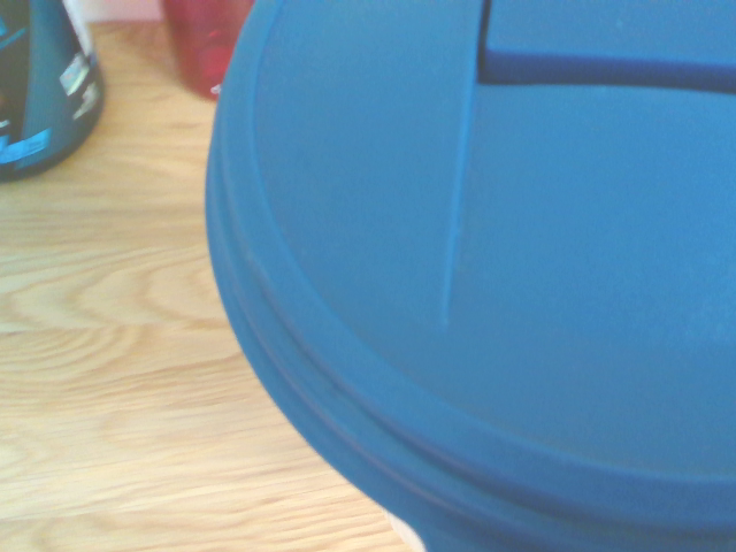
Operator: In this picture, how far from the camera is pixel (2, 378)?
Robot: Around 37.1 cm.
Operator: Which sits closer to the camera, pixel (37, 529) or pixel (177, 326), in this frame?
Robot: Pixel (37, 529), it seems.
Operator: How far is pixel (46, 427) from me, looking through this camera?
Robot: 36.1 cm.
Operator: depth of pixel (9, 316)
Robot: Roughly 38.7 cm from the viewpoint.
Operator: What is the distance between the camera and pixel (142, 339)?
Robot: It's 38.6 cm away.
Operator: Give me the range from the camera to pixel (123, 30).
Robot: The depth is 48.8 cm.
